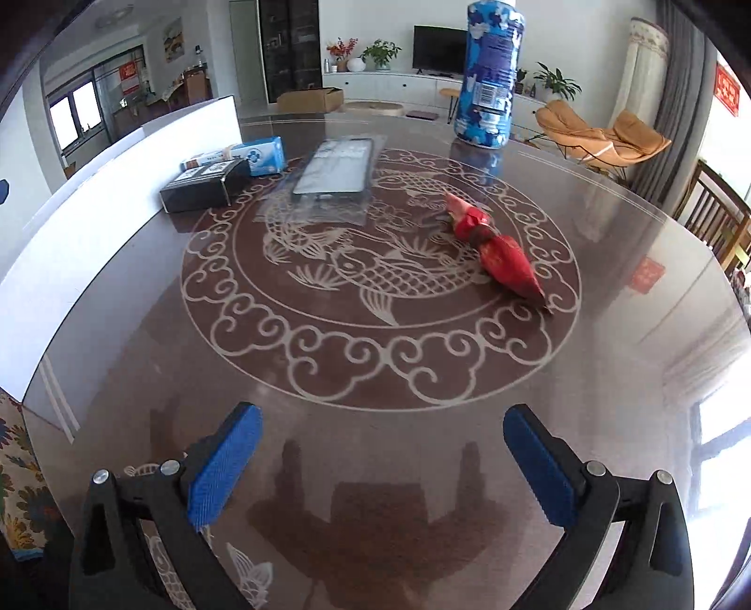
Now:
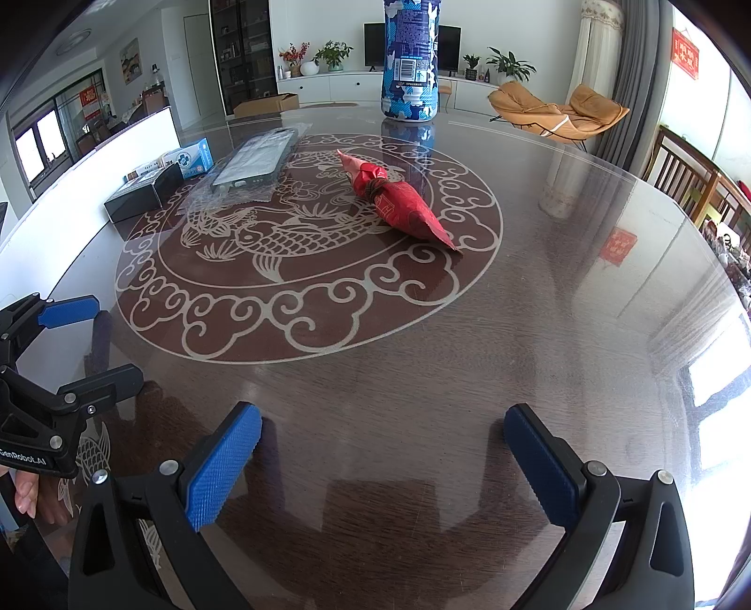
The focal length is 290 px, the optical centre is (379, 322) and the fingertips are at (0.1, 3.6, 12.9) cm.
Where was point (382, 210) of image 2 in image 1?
[488, 262]
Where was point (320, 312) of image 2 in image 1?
[440, 363]
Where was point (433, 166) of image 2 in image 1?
[516, 208]
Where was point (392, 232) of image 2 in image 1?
[493, 284]
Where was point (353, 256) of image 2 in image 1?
[462, 306]
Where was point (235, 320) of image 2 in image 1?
[352, 361]
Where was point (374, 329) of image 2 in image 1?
[488, 384]
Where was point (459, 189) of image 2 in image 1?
[542, 239]
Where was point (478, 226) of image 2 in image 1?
[563, 284]
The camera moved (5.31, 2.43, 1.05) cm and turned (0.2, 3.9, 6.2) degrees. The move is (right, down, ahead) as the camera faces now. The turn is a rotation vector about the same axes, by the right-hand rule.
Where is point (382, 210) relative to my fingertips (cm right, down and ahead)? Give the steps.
In image 1: (488, 262)
Lens distortion: too large to triangulate
Depth by eye: about 17.3 cm
Right of the camera: about 0.2 cm
Down from the camera: about -7.0 cm
From the fingertips = (right, down, depth) - fingertips = (0.2, -7.0, 17.3) - (0.1, 3.6, 12.9) = (0.1, -10.6, 4.4) cm
Is that point where the fingertips would close? no
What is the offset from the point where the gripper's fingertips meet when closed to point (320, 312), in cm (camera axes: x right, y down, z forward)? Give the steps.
In image 1: (440, 363)
Lens distortion: small
Corrected for the turn = (440, 363) rotated by (-0.2, -3.9, -6.2) degrees = (424, 358)
Shift in x = 424 - 320 = 104 px
Pixels from centre = 424 - 379 = 45 px
Depth = (focal length * move right - pixels from centre * move ahead) / shift = (290 * 5.31 - 45 * 1.05) / 104 = (1539.9 - 47.25) / 104 = 1492.65 / 104 = 14.4 cm
Right of the camera = (x - centre x) * depth / focal length = (320 - 379) * 14.4 / 290 = -2.9 cm
Down from the camera = (y - centre y) * depth / focal length = (312 - 322) * 14.4 / 290 = -0.5 cm
From the fingertips = (right, down, depth) - fingertips = (-2.9, -0.5, 14.4) - (0.1, 3.6, 12.9) = (-3.0, -4.1, 1.5) cm
Is that point where the fingertips would close? no
